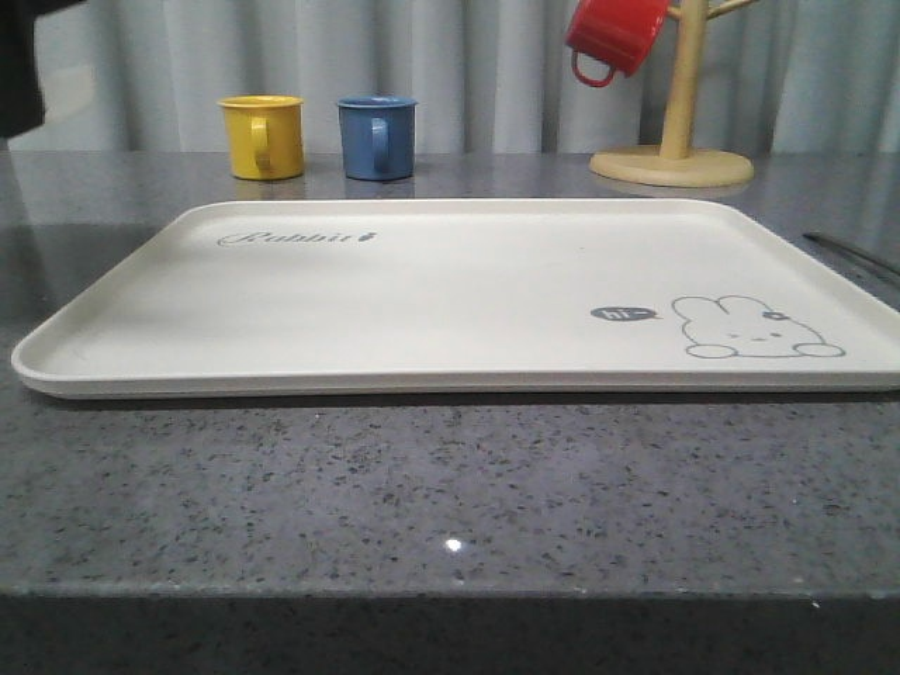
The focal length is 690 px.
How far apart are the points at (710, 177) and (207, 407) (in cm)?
50.5
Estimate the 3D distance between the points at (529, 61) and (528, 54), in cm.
0.7
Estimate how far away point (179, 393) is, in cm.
26.0
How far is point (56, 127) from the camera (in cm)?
76.4
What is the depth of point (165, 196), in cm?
86.6
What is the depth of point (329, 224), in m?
0.495
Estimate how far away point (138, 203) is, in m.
0.828
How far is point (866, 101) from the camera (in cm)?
81.0
